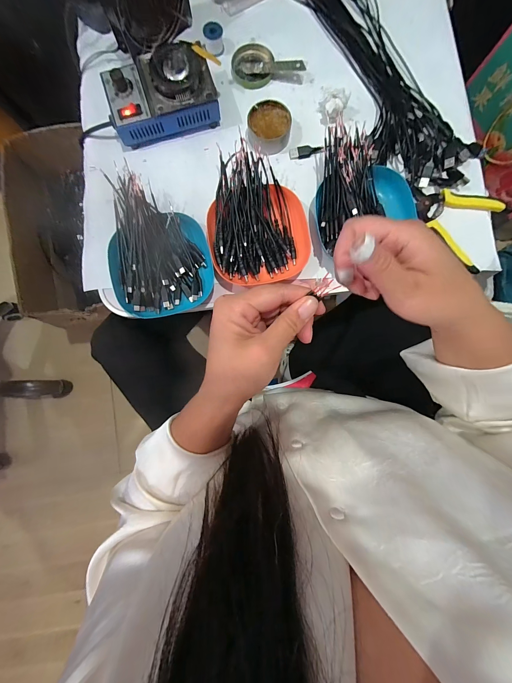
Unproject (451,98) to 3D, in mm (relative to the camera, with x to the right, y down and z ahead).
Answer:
(301, -373, 421)

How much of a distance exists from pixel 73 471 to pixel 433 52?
4.368ft

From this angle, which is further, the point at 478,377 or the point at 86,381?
the point at 86,381

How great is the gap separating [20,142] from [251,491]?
913mm

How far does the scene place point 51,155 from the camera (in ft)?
2.291

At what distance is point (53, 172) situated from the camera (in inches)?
28.26

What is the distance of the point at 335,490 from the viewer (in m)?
0.226

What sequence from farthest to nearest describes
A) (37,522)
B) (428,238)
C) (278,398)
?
(37,522) > (278,398) > (428,238)

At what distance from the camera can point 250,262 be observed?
1.273 ft

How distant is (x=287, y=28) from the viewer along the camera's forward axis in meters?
0.435

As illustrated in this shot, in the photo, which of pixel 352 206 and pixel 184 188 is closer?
pixel 352 206

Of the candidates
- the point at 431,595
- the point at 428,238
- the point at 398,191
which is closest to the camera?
the point at 431,595

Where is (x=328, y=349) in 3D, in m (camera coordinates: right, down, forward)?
(0.166, 0.018, 0.624)

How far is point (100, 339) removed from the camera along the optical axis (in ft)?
1.516

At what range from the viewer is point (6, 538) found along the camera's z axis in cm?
82.5

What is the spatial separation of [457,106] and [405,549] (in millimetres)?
591

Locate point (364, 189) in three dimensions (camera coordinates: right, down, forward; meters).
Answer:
(0.149, -0.208, 0.376)

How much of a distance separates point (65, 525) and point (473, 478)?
1131mm

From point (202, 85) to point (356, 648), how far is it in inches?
23.17

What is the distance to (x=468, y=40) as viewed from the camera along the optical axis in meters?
0.691

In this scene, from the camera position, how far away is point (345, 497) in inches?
8.67

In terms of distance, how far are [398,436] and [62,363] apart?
1004 millimetres

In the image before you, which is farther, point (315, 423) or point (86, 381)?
point (86, 381)
